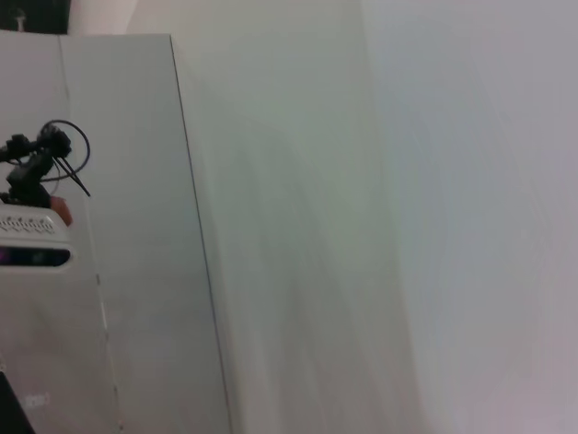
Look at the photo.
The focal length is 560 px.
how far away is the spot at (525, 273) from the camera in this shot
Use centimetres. 54.1 centimeters
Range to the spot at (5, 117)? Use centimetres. 135.6 centimeters
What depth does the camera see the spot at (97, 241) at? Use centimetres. 140.0 centimeters
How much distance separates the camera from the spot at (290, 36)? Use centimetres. 89.1 centimeters
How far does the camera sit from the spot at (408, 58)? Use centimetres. 62.4 centimeters
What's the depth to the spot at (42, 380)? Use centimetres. 135.4 centimeters
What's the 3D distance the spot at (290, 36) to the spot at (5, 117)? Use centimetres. 82.5 centimeters
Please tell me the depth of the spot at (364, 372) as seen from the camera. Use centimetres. 83.2 centimeters
